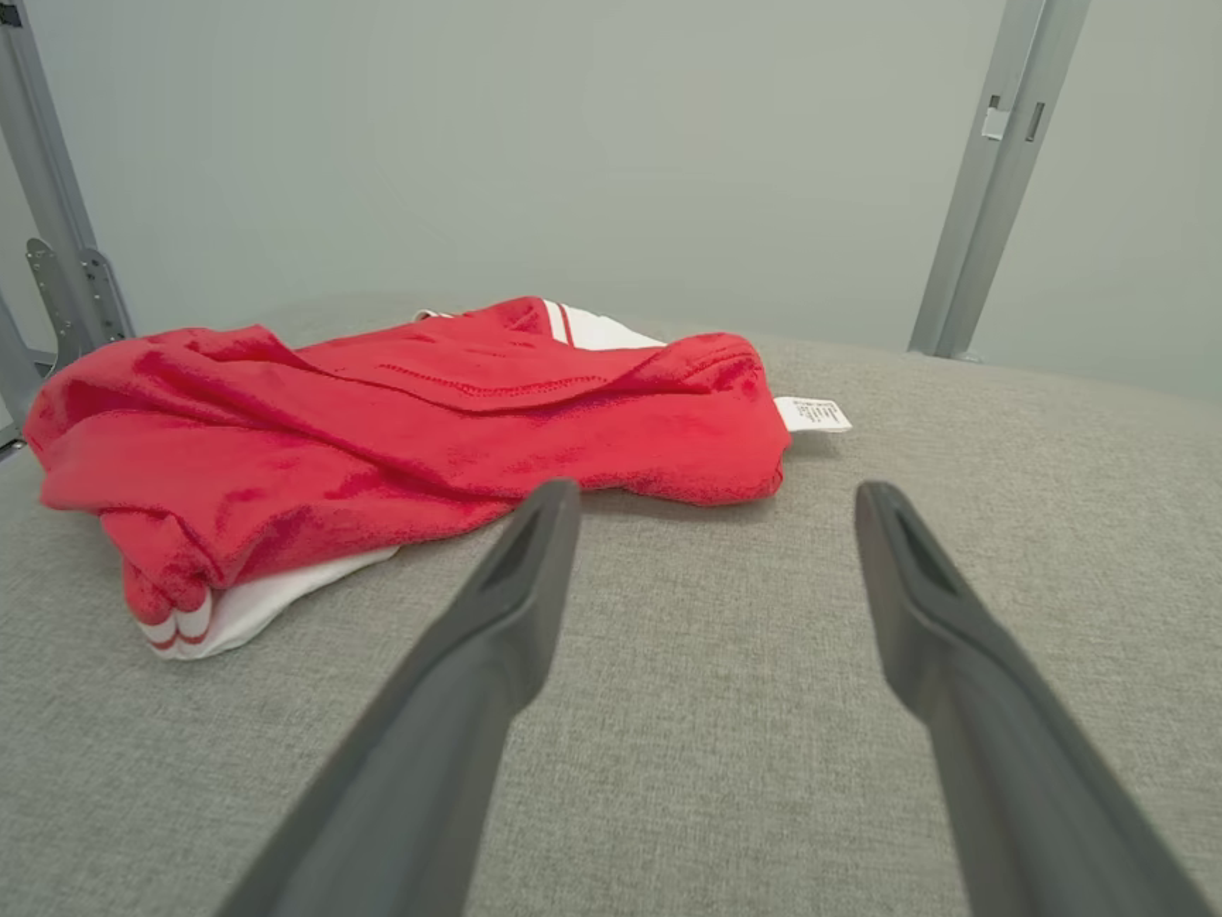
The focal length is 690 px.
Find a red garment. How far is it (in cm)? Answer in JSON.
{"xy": [260, 457], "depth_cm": 23.7}
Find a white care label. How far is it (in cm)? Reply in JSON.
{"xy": [813, 414], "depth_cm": 31.4}
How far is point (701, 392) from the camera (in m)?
0.318
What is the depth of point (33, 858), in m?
0.162
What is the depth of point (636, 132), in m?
0.685
